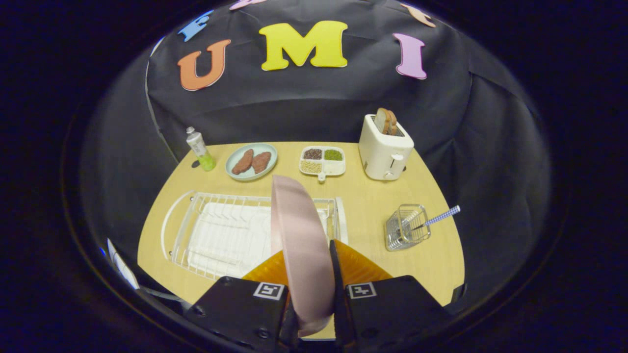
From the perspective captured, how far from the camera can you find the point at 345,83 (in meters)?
0.528

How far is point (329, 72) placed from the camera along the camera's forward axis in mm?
492

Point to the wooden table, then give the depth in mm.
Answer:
(368, 206), 449 mm

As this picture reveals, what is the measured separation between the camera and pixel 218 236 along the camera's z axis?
34.4 centimetres

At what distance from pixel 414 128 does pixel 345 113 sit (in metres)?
0.392

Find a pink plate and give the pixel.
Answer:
(300, 240)

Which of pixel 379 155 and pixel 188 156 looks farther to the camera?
pixel 188 156

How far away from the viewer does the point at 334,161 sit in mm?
591

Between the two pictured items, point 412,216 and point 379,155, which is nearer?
point 412,216

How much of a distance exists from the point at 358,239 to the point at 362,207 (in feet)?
0.380

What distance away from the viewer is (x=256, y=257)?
1.037 ft

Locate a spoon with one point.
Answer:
(439,217)

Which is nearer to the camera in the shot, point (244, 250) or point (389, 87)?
point (244, 250)

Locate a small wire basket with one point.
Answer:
(405, 228)

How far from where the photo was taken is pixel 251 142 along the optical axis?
73.9 cm

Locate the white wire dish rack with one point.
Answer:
(220, 235)

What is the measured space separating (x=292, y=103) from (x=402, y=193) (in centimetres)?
59.7

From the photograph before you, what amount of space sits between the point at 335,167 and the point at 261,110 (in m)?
0.447

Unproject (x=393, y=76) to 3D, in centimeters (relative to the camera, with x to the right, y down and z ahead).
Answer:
(32.6, -52.4, 47.7)

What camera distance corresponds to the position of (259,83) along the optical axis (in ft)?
1.661

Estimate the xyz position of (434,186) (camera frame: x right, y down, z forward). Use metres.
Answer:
(0.461, 0.024, 0.501)

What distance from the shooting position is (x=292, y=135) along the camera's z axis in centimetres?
72.7
